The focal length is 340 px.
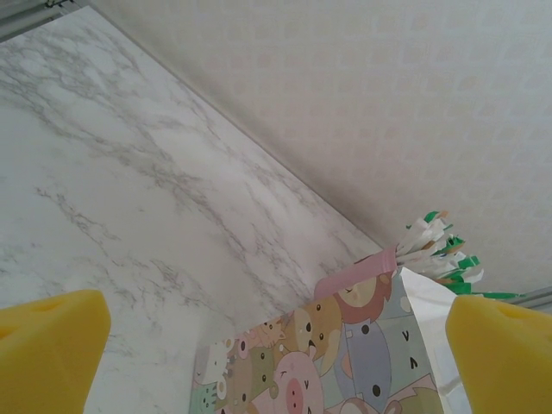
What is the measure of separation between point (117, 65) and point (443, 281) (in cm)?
55.5

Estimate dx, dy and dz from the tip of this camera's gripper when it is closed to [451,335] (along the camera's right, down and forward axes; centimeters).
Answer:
(4.8, 0.6, -0.3)

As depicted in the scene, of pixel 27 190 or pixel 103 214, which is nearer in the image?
pixel 27 190

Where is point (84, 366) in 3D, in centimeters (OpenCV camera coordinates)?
(-4.8, 4.1, 8.4)

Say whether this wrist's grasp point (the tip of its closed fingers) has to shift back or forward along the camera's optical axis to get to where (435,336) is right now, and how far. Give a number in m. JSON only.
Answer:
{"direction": "forward", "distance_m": 0.101}

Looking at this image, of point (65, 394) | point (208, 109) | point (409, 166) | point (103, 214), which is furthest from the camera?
point (409, 166)

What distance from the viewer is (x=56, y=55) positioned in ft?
1.456

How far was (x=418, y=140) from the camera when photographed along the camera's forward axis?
2.021ft

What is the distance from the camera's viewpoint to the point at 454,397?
0.174 m

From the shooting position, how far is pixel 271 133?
2.192 feet

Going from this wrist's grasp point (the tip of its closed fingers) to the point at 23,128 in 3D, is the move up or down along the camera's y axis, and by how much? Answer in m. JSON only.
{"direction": "up", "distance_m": 0.117}

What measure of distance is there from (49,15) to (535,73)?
723mm

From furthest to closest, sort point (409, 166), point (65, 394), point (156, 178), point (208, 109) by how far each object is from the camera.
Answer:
point (409, 166) → point (208, 109) → point (156, 178) → point (65, 394)

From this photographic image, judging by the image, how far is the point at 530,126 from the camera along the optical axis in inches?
22.04

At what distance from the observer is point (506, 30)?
18.62 inches

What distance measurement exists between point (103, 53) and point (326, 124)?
1.266ft

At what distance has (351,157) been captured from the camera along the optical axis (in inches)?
26.43

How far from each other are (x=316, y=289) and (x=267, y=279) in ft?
0.338

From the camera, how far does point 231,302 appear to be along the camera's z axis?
442 millimetres

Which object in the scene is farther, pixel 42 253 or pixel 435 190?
pixel 435 190

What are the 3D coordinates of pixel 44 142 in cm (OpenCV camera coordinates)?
(-26.0, -7.2, 37.6)

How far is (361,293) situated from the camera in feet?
0.757

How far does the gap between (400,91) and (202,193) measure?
368 mm

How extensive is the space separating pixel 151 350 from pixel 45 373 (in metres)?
0.308

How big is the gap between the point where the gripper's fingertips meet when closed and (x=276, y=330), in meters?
0.205

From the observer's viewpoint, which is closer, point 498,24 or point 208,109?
point 498,24

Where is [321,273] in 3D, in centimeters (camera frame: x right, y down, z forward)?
(8.3, 11.9, 59.6)
